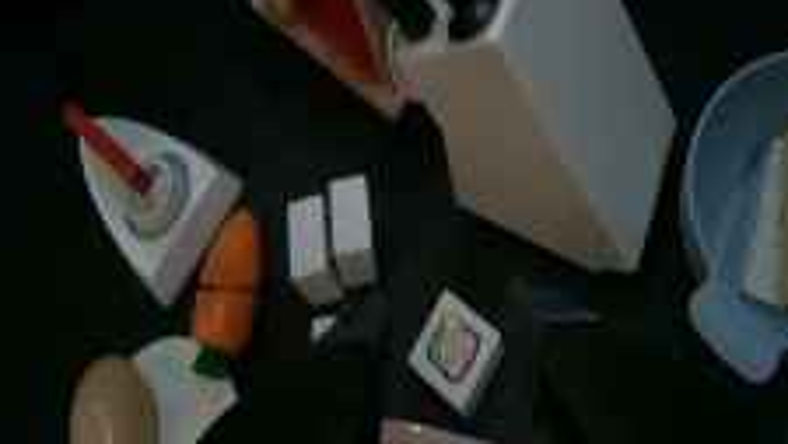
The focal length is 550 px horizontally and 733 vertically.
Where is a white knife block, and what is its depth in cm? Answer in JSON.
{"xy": [555, 124], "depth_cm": 24.6}
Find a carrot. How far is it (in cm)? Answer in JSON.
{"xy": [225, 302], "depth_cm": 33.3}
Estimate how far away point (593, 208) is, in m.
0.272
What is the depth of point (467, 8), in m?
0.225
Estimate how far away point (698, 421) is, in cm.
8.0
